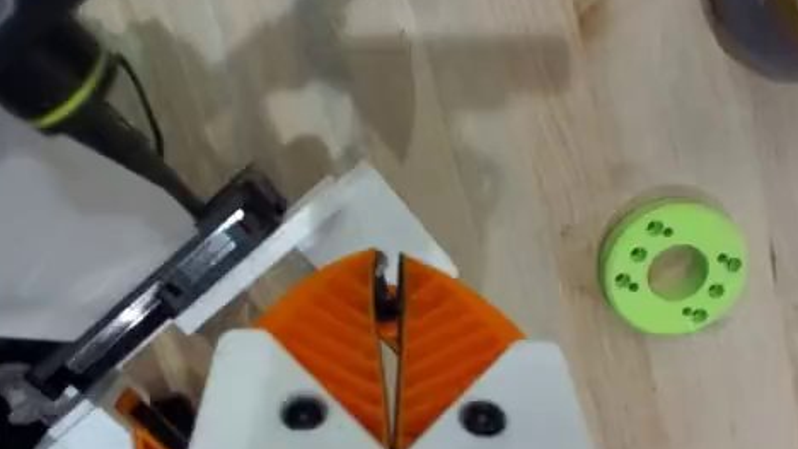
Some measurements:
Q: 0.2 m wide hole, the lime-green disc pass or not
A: Yes.
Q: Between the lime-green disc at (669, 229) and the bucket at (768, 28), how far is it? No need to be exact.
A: 0.13 m.
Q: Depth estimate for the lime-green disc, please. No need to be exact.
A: 0.39 m.
